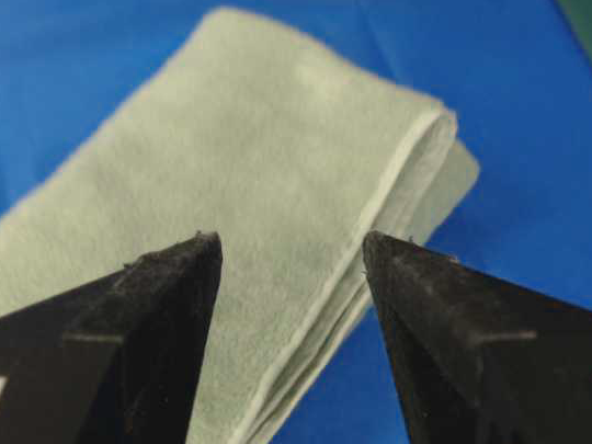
Q: How much further away from here is the surface at column 31, row 186 than the surface at column 26, row 288 in mm? Format: JSON
A: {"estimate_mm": 89}
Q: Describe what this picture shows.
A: A folded, pale greyish cloth lies on a bright blue surface, with two dark gripper fingers reaching in from the bottom of the view.
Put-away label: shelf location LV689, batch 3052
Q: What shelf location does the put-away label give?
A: The label gives shelf location LV689.
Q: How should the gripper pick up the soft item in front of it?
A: Pinch it gently along a folded edge and lift slowly so it stays folded.
